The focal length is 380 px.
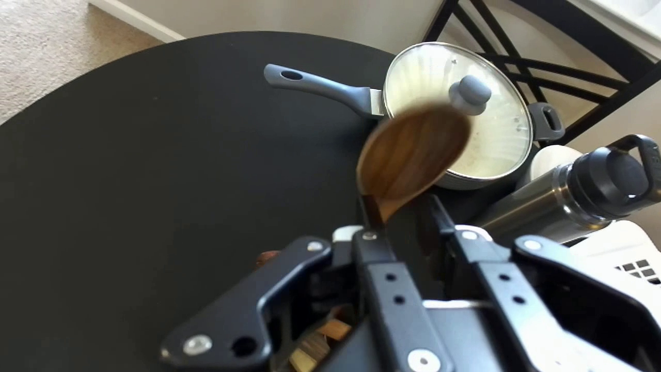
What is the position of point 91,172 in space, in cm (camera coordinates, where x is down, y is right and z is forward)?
(-1.9, -32.1, 50.3)

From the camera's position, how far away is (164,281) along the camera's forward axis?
0.470m

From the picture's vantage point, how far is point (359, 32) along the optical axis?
107.8cm

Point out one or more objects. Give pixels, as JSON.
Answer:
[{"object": "wooden spoon", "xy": [415, 147]}]

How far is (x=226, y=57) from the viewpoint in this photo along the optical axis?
2.110ft

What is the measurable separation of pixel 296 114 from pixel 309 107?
29 millimetres

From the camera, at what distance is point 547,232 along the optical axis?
1.546 feet

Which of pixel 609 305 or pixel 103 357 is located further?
pixel 103 357

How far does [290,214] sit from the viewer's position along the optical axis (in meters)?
0.551

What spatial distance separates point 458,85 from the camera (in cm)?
58.1

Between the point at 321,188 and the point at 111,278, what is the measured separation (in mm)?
300

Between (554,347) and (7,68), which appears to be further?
(7,68)

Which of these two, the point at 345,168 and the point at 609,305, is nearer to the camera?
the point at 609,305

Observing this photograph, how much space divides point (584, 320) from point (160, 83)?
2.035ft

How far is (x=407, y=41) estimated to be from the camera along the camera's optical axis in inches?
40.49

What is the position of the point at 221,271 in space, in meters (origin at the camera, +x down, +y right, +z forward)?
(0.110, -0.145, 0.492)

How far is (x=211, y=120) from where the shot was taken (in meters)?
0.584

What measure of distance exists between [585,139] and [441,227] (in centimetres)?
106.4
